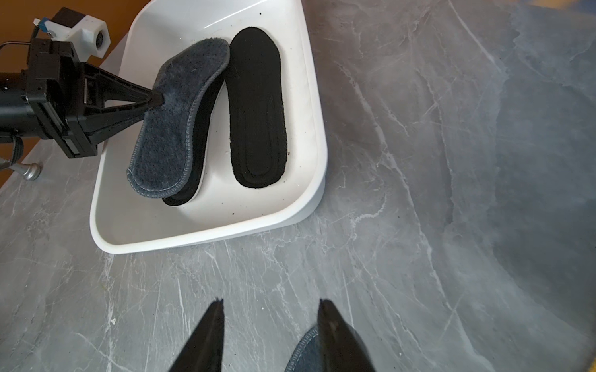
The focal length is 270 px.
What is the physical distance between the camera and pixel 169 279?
292 mm

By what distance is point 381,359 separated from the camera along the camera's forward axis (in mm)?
224

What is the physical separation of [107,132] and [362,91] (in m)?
0.274

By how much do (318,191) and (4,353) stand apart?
0.457m

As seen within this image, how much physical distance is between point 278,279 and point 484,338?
0.158 meters

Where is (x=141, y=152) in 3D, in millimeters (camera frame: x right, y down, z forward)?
(-170, -34, 270)

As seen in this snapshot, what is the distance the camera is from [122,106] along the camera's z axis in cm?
24.8

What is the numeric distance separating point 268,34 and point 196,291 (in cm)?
32.4

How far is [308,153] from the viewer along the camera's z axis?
0.947 ft

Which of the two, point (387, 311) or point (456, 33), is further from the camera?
point (456, 33)

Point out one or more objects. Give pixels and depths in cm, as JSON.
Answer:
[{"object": "storage box", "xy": [186, 240], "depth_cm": 22.0}]

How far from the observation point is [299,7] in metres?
0.268

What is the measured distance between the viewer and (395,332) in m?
0.227

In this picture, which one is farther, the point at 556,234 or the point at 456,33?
the point at 456,33

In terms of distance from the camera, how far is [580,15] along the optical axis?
0.876 ft

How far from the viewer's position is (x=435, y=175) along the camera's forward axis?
0.837 ft

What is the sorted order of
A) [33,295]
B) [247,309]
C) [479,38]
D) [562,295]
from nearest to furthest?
[562,295] → [247,309] → [479,38] → [33,295]

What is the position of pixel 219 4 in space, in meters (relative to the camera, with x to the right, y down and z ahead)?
(-0.121, -0.258, 0.378)
